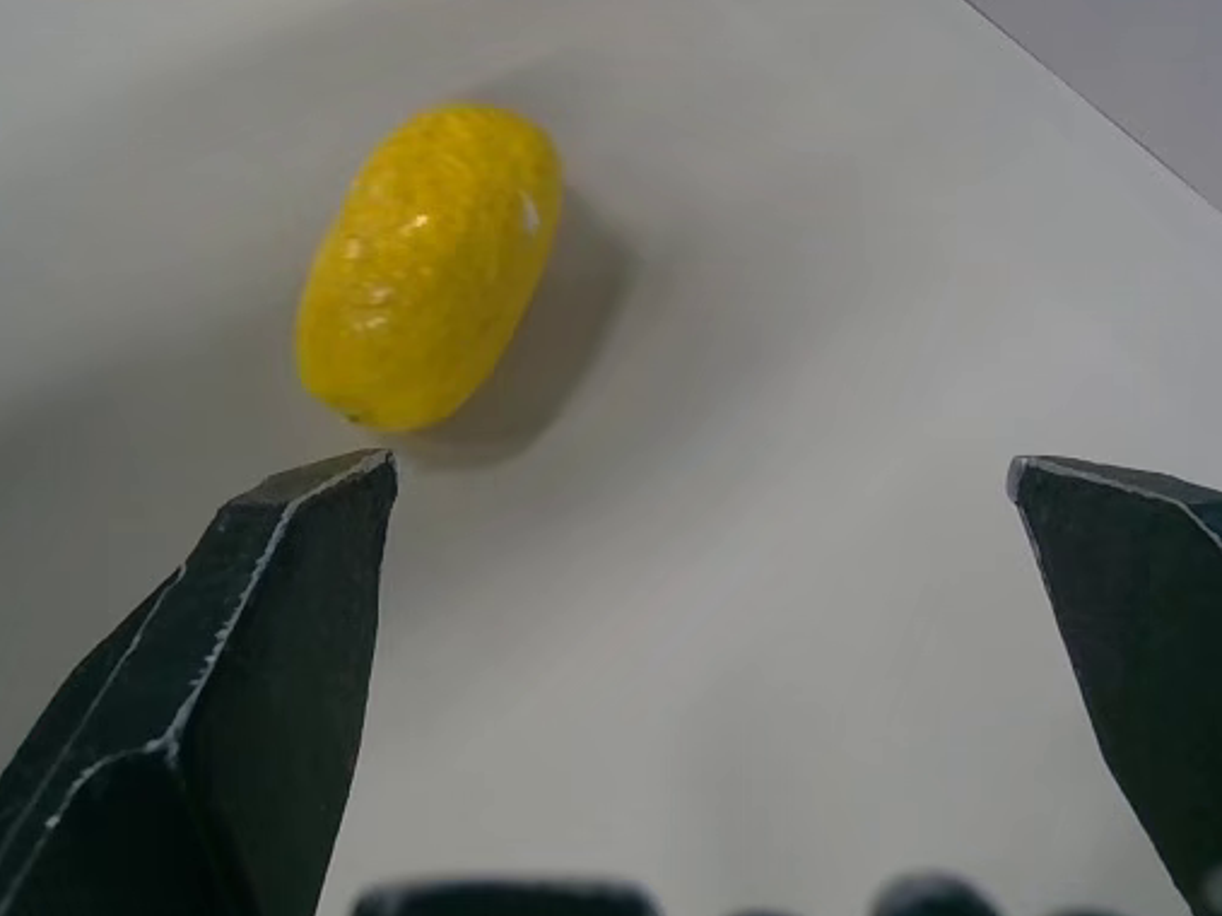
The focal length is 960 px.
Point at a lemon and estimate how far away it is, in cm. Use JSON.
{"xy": [432, 266], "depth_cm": 18.7}
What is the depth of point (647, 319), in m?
0.23
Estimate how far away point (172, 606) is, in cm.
6.5
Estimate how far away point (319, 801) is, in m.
0.07
